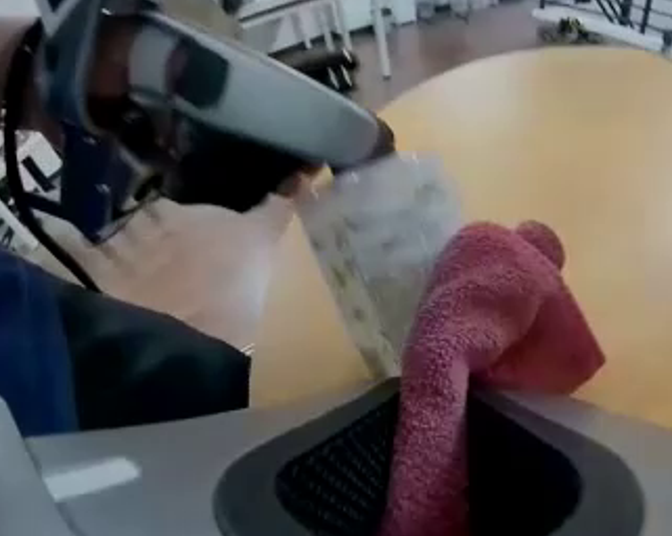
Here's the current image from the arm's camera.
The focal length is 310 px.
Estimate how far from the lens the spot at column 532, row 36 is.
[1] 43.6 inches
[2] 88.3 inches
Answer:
[2] 88.3 inches
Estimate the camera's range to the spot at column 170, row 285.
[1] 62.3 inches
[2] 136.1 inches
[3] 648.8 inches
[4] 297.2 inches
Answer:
[1] 62.3 inches
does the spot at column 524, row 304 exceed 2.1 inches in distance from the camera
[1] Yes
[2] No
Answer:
[1] Yes
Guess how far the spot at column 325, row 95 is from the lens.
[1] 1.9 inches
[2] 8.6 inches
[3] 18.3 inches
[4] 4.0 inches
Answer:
[4] 4.0 inches
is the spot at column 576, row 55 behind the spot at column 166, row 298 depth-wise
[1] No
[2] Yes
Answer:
[1] No
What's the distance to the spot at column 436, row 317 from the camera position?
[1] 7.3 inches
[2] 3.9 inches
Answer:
[2] 3.9 inches
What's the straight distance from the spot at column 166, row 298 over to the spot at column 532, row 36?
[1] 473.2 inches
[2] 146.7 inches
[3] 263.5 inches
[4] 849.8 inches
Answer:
[2] 146.7 inches
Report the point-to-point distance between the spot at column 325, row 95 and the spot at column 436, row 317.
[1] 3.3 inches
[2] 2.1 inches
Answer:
[1] 3.3 inches
